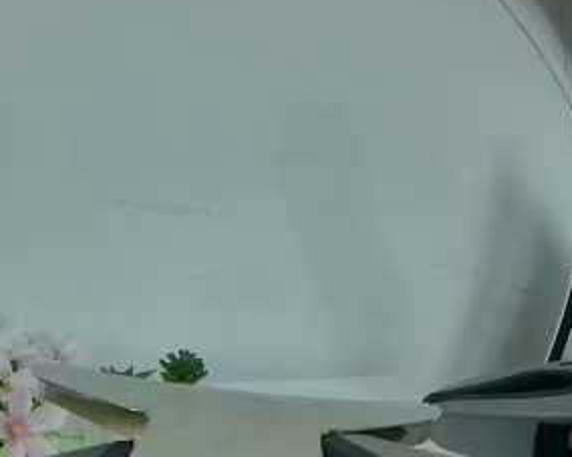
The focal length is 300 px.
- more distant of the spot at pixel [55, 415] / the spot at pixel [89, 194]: The spot at pixel [89, 194].
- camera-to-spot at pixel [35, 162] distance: 38.6cm.
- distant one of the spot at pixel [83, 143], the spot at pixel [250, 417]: The spot at pixel [83, 143].
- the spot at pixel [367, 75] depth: 69.8cm.
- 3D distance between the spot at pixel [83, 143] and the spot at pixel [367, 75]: 61.0cm.
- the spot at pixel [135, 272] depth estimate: 47.2cm.
